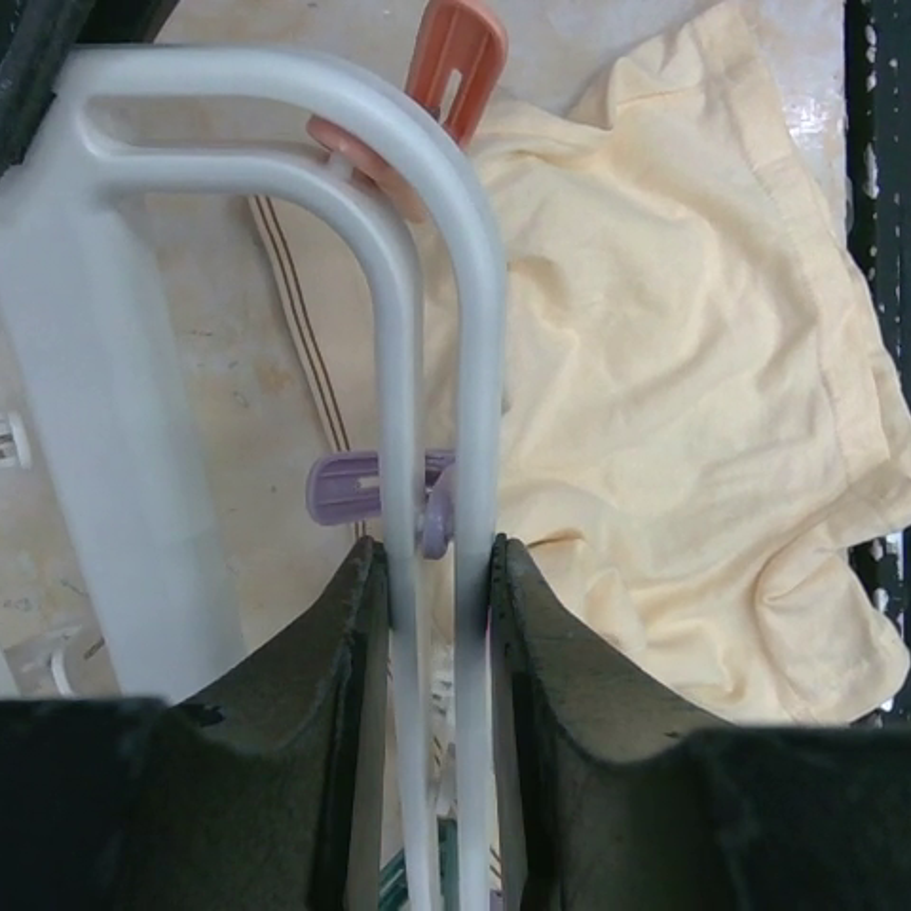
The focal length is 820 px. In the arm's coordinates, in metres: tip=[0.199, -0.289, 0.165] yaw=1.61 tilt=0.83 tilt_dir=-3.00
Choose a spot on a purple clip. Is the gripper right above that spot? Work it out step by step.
Purple clip: pixel (342, 483)
Spot straight below the gripper: (442, 561)
Offset right in the image ≈ -0.018 m
Offset up in the image ≈ 0.014 m
Image right, in the arm's axes = (cos(yaw), sin(yaw)) = (cos(1.61), sin(1.61)) = (-0.039, 0.999)
Image up, in the arm's axes = (-sin(yaw), cos(yaw)) = (-0.999, -0.039)
Move = offset right × image right + offset up × image up = -0.018 × (-0.039, 0.999) + 0.014 × (-0.999, -0.039) = (-0.013, -0.019) m
Goal = tip + move = (0.199, -0.289) + (-0.013, -0.019) = (0.186, -0.308) m
Length of the move = √((-0.013)² + (-0.019)²) = 0.023 m
Lined up (within 0.02 m)? 0.023 ≥ 0.02, so no
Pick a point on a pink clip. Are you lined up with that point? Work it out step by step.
Pink clip: pixel (460, 48)
Spot straight below the gripper: (442, 561)
Offset right in the image ≈ 0.005 m
Offset up in the image ≈ 0.081 m
Image right, in the arm's axes = (cos(yaw), sin(yaw)) = (cos(1.61), sin(1.61)) = (-0.039, 0.999)
Image up, in the arm's axes = (-sin(yaw), cos(yaw)) = (-0.999, -0.039)
Move = offset right × image right + offset up × image up = 0.005 × (-0.039, 0.999) + 0.081 × (-0.999, -0.039) = (-0.081, 0.002) m
Goal = tip + move = (0.199, -0.289) + (-0.081, 0.002) = (0.118, -0.287) m
Length of the move = √((-0.081)² + 0.002²) = 0.081 m
Lined up (within 0.02 m)? 0.081 ≥ 0.02, so no
